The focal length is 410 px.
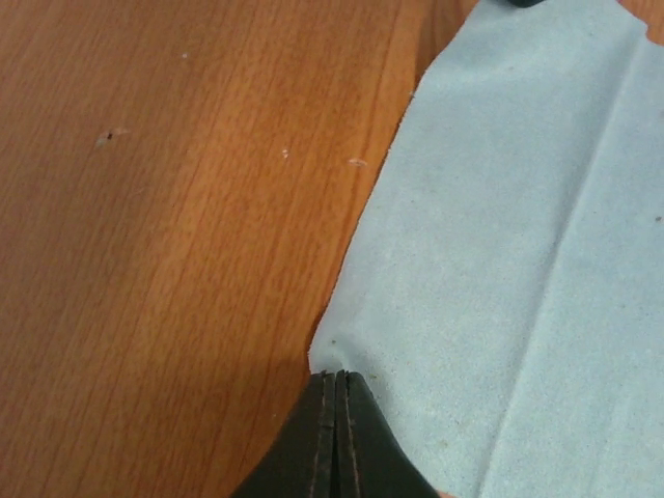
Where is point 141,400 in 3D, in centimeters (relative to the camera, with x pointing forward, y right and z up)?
(9.7, -4.5, -3.6)

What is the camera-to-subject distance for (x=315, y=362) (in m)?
0.099

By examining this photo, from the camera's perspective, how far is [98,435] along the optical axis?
95mm

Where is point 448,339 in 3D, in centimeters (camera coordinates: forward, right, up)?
(10.1, 3.0, -2.2)

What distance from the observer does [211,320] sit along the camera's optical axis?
100 millimetres

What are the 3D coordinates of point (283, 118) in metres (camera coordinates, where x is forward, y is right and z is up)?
(0.109, -0.012, 0.035)

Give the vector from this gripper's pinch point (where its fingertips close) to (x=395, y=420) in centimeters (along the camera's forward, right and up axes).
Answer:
(0.3, 1.5, -0.6)

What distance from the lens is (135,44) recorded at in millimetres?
110

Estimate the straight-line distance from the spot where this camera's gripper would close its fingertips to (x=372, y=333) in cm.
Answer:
1.8

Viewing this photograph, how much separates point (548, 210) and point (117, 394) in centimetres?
11.8

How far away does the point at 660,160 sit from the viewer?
111 mm

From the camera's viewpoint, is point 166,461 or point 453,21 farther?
point 453,21

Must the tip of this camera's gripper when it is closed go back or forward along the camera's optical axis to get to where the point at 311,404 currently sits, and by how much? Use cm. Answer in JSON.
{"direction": "back", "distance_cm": 1.9}

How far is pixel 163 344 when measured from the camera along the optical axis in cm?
9.9

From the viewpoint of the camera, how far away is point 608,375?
0.101m

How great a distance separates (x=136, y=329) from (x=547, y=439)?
4.09 inches

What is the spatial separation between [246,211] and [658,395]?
11.3 centimetres

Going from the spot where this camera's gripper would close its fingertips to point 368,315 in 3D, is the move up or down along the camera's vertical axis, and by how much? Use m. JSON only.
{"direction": "up", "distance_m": 0.019}

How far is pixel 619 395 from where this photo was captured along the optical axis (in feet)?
0.328

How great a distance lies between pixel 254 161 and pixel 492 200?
6.3 cm

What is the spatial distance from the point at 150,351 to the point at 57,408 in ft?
0.082

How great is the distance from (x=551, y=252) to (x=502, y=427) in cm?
4.6

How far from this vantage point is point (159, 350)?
0.098m
